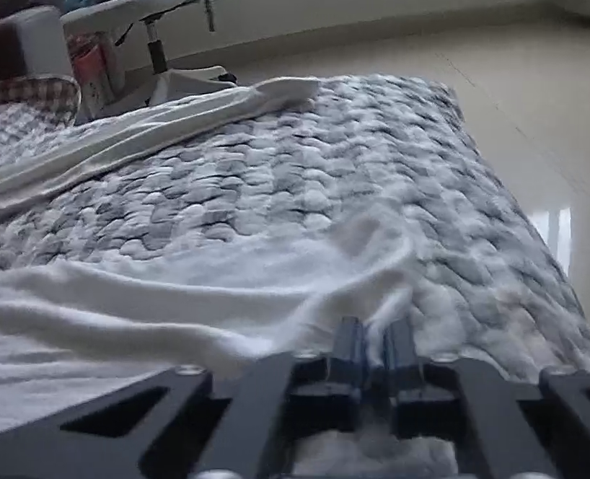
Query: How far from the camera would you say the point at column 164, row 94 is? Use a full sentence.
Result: In this image, the depth of the point at column 164, row 94 is roughly 172 cm.
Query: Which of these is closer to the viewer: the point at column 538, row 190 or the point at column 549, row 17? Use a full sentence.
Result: Looking at the point at column 538, row 190 and the point at column 549, row 17, the camera sits closer to the point at column 538, row 190.
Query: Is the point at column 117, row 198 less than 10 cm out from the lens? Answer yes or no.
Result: No.
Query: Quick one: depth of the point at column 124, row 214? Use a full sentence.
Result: The estimated depth of the point at column 124, row 214 from the camera is 29 cm.
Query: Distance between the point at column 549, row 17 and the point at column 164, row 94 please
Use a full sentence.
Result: distance from the point at column 549, row 17 to the point at column 164, row 94 is roughly 168 cm
